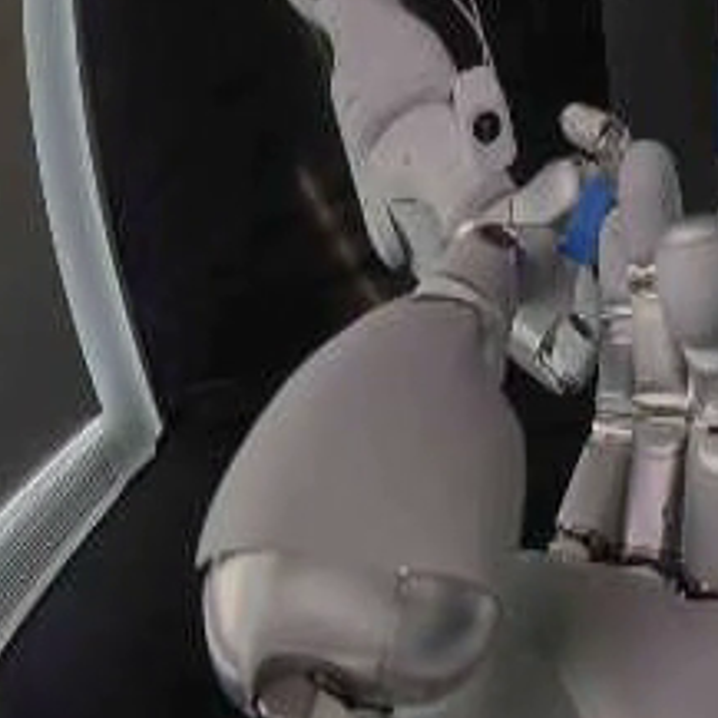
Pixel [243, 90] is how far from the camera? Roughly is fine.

~1.4 m.

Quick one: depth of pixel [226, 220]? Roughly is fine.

~1.6 m.

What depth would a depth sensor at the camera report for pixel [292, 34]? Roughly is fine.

~1.3 m.

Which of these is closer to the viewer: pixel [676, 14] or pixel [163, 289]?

Pixel [676, 14].

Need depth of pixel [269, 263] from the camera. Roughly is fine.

~1.6 m.

